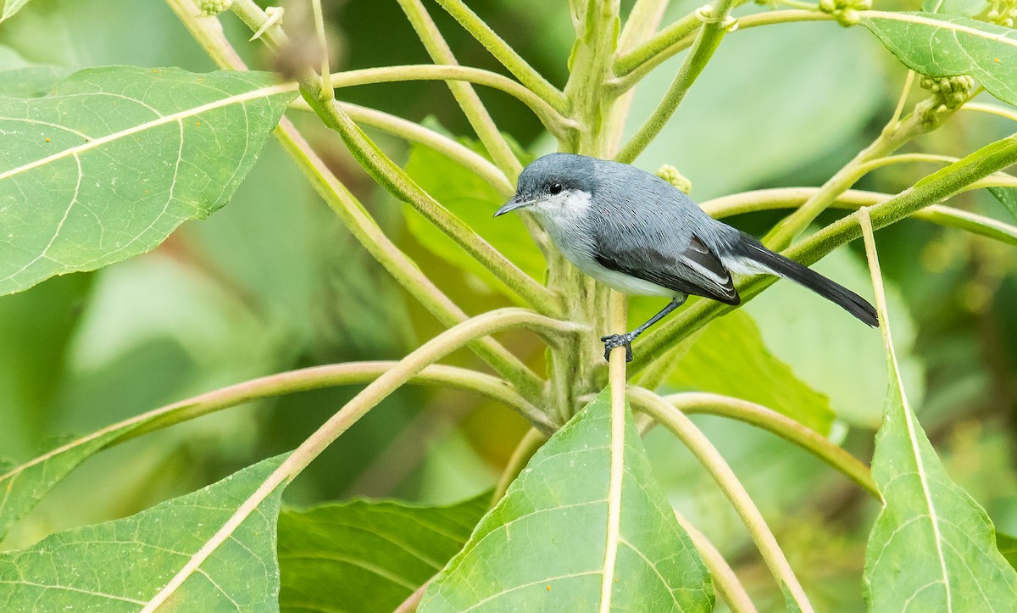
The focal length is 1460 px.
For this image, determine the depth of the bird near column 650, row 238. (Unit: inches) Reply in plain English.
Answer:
The camera is separated from the bird near column 650, row 238 by 17.1 in.
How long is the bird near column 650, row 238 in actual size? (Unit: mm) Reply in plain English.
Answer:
Tip to tip, the bird near column 650, row 238 measures about 112 mm.
